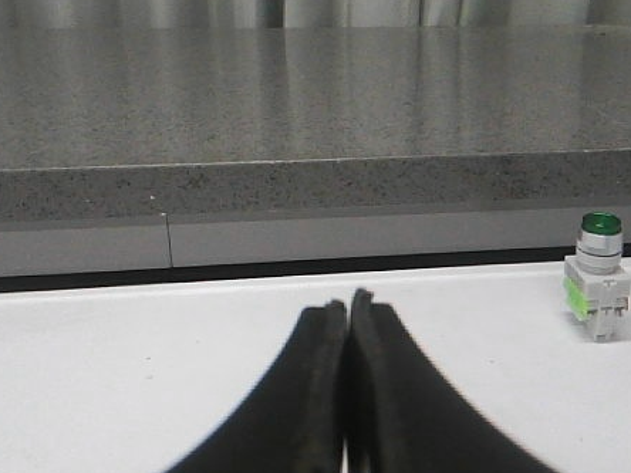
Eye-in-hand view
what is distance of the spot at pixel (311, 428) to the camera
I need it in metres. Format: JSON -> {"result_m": 0.081}
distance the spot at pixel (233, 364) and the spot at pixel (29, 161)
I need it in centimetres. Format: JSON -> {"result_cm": 21.0}
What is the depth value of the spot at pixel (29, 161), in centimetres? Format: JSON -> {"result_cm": 50.3}
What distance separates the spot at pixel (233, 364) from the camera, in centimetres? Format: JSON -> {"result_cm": 44.5}
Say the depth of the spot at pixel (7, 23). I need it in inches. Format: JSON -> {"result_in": 41.8}
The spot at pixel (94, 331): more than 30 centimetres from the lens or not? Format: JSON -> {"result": true}
